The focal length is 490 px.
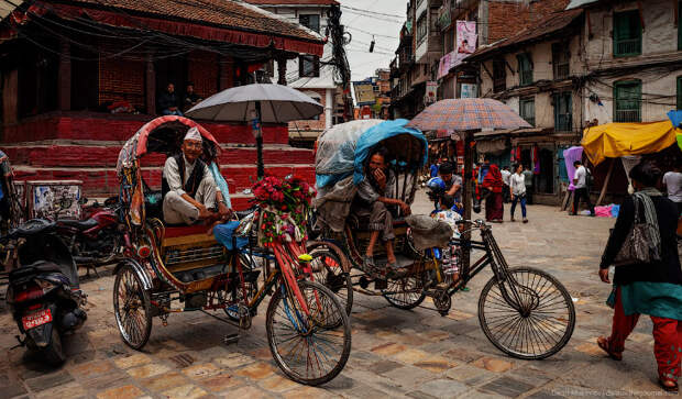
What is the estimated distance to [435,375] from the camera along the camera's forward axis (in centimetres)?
423

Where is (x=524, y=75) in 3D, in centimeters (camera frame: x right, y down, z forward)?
(1007, -683, 2694)

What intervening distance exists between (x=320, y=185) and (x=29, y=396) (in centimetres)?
358

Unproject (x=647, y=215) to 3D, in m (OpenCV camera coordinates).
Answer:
(2.56, 0.14, 4.10)

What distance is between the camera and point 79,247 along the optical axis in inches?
330

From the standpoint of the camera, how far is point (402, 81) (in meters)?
58.7

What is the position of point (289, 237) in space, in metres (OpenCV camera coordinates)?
(-0.45, 0.34, 4.36)

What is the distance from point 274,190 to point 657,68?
2199 centimetres

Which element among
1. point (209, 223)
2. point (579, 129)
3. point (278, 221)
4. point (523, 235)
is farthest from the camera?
point (579, 129)

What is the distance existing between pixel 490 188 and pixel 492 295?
10.7 metres

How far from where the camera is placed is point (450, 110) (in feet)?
19.6

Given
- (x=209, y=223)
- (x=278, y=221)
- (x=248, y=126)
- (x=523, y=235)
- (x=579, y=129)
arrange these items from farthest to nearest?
(x=579, y=129) → (x=248, y=126) → (x=523, y=235) → (x=209, y=223) → (x=278, y=221)

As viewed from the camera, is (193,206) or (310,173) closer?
(193,206)

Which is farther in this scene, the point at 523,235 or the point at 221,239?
the point at 523,235

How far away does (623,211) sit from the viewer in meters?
4.29

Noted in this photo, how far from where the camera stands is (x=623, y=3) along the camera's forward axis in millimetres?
21328

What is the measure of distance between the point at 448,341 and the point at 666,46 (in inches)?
834

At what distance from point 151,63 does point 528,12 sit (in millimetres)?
25435

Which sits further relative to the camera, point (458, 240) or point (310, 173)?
point (310, 173)

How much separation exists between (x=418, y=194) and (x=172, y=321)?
87.0 feet

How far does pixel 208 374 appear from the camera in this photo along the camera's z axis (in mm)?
4285

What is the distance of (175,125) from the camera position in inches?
218

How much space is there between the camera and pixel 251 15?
1744 cm
